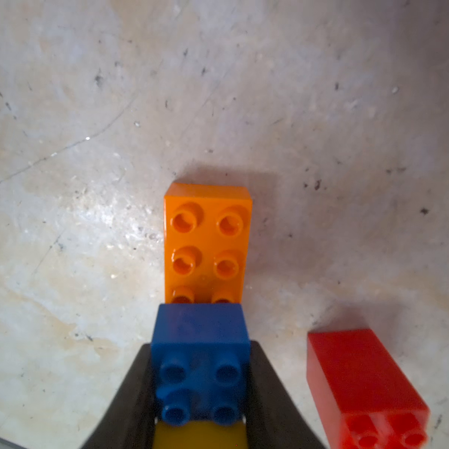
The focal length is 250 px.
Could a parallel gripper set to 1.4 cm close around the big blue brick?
No.
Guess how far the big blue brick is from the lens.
About 8 cm.
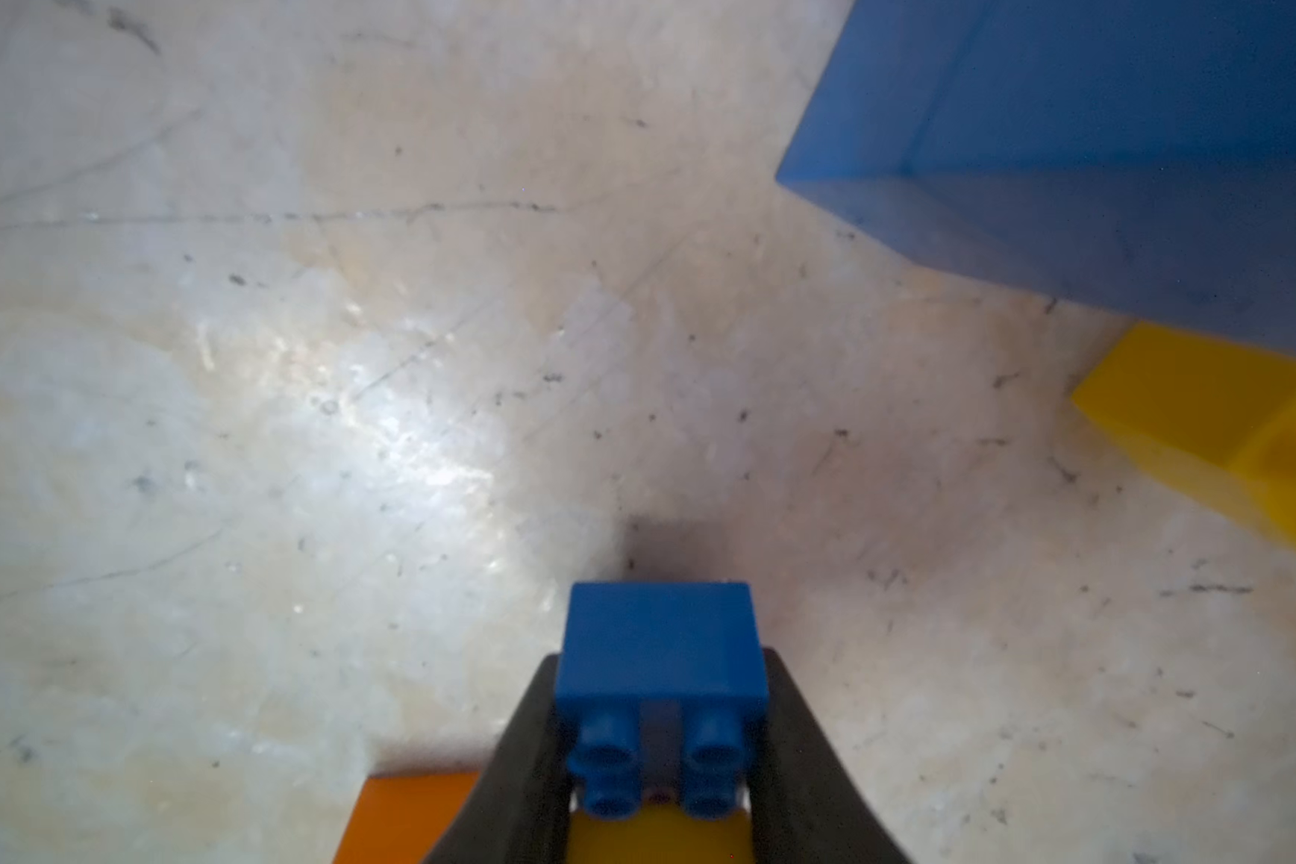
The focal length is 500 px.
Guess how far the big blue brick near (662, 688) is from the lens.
About 8 cm.
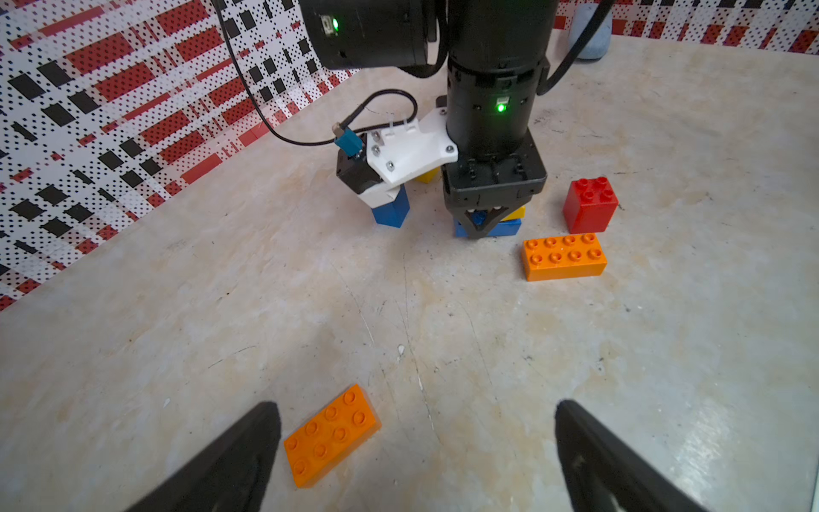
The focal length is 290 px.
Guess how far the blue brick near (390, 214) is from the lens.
About 32 cm.
